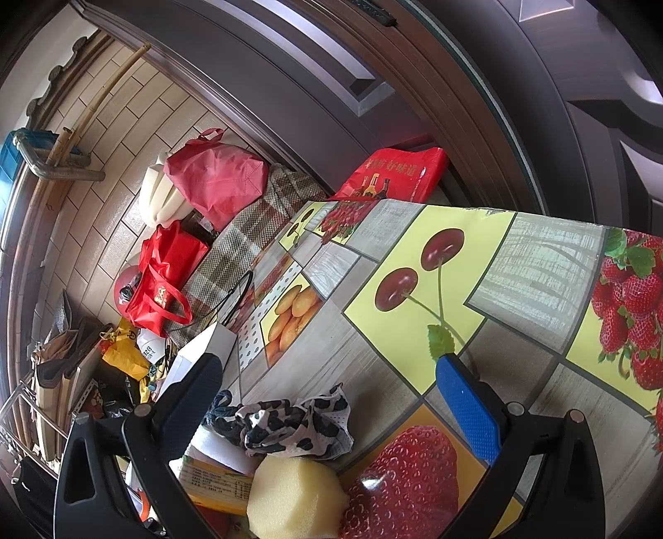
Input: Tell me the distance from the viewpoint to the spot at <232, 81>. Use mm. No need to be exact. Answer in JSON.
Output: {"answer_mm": 554}
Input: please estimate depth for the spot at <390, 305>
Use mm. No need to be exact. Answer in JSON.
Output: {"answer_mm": 176}
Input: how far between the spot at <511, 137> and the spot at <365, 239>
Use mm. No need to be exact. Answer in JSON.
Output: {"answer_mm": 210}
